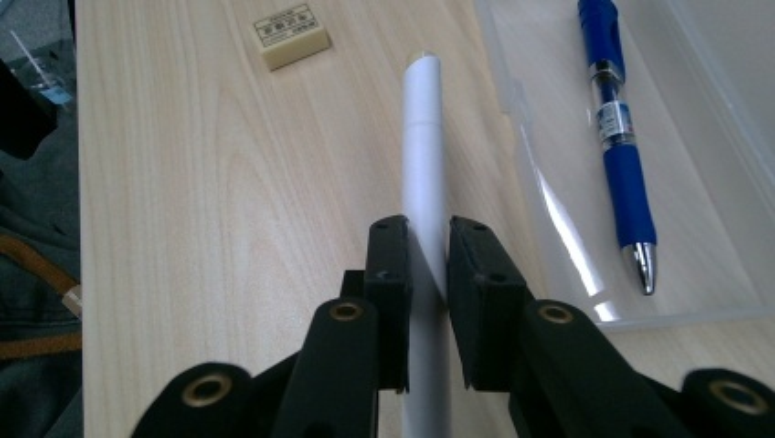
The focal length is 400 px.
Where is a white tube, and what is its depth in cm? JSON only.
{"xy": [426, 398], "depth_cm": 8.5}
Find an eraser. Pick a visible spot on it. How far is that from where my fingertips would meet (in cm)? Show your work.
Where the fingertips would meet: pixel (418, 249), depth ≈ 11.2 cm
Eraser: pixel (291, 31), depth ≈ 18.3 cm
Forward = object depth − fingertip depth = 18.3 − 11.2 = 7.1 cm
Right of the fingertips ≈ -5.3 cm
Down from the fingertips ≈ -9.6 cm
Distance = √(forward² + right² + down²) = √(7.1² + (-5.3)² + (-9.6)²) = 13.1 cm
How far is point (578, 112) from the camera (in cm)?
16.8
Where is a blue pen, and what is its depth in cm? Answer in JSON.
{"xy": [636, 232], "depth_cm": 13.5}
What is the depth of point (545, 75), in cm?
17.7
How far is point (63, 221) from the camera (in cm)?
26.3
